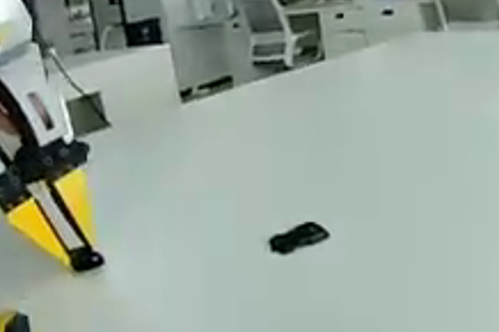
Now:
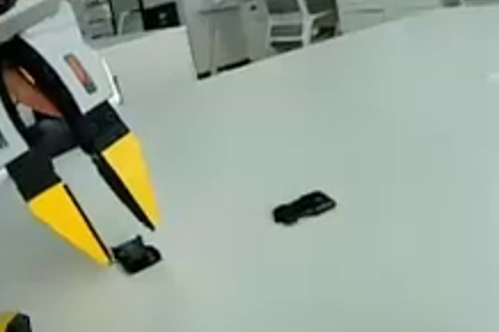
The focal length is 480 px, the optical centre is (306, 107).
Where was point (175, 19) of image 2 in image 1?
[157, 35]
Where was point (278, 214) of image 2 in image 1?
[273, 243]
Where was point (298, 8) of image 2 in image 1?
[281, 27]
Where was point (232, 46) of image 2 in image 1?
[214, 64]
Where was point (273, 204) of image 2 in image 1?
[269, 234]
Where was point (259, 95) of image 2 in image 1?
[245, 122]
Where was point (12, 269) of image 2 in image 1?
[13, 291]
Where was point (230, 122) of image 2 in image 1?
[220, 148]
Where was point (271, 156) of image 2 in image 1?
[262, 184]
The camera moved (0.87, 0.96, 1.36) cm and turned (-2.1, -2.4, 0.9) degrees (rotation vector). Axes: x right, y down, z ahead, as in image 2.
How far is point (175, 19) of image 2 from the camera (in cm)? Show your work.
In image 1: (157, 35)
Lens distortion: too large to triangulate
Depth: about 433.7 cm
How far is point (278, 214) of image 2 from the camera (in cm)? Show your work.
In image 1: (273, 243)
Lens distortion: small
With the camera's turn undone = (273, 243) rotated by (2.1, 2.4, -0.9) degrees = (295, 224)
Parallax in x = 295 - 278 = 17 px
Pixels from centre = 295 - 306 = -11 px
Depth = (focal length * move right - pixels from centre * move ahead) / parallax = (480 * 0.87 - (-11) * 1.36) / 17 = (417.6 - (-14.96)) / 17 = 432.56 / 17 = 25.4 cm
